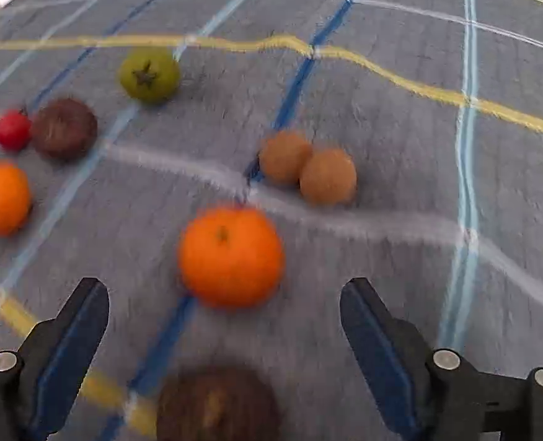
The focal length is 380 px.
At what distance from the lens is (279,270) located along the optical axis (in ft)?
0.453

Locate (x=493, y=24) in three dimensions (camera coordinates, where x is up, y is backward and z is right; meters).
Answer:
(0.152, -0.244, 0.189)

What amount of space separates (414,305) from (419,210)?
0.124 feet

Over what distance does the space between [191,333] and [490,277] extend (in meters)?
0.119

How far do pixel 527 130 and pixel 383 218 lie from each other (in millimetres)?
117

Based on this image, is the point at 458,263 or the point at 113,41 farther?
the point at 113,41

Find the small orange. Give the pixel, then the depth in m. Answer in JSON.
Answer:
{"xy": [232, 256], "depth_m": 0.130}

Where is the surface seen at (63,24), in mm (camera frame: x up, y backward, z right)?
(222, -345, -234)

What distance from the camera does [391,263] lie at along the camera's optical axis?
0.143m

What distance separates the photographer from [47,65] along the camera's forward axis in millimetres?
288

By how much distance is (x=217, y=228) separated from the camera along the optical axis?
136 millimetres

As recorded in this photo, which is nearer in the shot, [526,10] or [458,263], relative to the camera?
[458,263]

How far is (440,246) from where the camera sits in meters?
0.133

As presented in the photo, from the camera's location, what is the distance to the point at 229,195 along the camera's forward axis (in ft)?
0.575

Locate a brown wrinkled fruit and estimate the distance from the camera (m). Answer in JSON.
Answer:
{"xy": [217, 419], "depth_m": 0.102}

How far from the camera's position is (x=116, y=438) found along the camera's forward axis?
118 millimetres

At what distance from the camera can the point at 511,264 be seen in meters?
0.141

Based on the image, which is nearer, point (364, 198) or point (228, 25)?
point (364, 198)

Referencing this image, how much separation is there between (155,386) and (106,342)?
0.094 feet
